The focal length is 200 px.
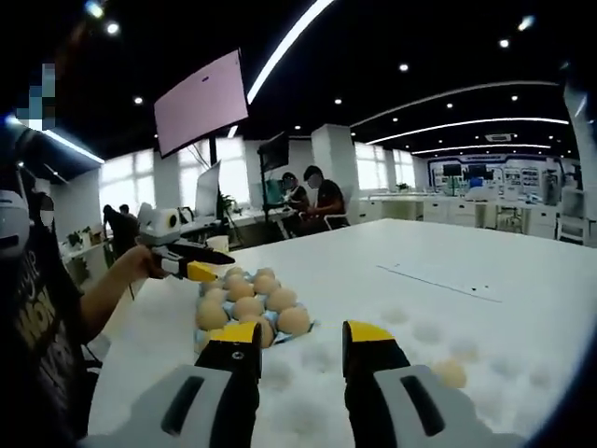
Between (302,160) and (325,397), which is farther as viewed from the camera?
(302,160)

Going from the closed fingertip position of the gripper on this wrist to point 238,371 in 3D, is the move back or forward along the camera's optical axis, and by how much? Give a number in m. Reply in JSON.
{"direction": "back", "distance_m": 0.074}

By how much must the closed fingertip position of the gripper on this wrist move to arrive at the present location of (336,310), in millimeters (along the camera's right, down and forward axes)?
(43, 70, 163)

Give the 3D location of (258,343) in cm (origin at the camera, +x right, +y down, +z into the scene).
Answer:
(-2.0, 5.3, 8.1)

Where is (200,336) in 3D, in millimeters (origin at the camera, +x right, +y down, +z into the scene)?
(-121, 126, 188)

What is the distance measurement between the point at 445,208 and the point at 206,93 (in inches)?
105.33

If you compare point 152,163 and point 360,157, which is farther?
point 360,157

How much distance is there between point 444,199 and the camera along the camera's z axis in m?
2.135

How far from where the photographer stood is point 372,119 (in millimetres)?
4013

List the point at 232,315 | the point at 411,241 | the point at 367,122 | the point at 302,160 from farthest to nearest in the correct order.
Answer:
the point at 302,160, the point at 367,122, the point at 411,241, the point at 232,315

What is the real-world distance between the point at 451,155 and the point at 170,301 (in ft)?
24.803

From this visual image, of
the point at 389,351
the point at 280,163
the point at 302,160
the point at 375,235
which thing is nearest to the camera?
the point at 389,351

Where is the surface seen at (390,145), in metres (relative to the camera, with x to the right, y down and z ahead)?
(2.879, -2.788, 5.491)

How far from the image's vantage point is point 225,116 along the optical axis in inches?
25.80

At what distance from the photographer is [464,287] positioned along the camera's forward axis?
0.261 meters

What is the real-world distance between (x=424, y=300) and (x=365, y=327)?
24.5cm

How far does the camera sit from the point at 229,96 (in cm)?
61.5

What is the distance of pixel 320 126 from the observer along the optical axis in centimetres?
435.1

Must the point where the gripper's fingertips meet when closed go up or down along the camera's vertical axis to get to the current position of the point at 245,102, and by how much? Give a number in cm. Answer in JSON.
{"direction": "up", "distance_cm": 55.2}

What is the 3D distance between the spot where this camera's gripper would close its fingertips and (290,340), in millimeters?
89

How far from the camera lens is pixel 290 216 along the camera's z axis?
238.6cm

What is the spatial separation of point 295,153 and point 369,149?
2.355 m

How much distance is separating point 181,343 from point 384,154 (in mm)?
6620

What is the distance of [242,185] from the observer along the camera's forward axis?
4.468 metres

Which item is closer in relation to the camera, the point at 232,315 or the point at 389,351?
the point at 389,351

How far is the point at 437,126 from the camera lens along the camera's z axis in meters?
3.620

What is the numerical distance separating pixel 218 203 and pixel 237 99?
43.7 cm
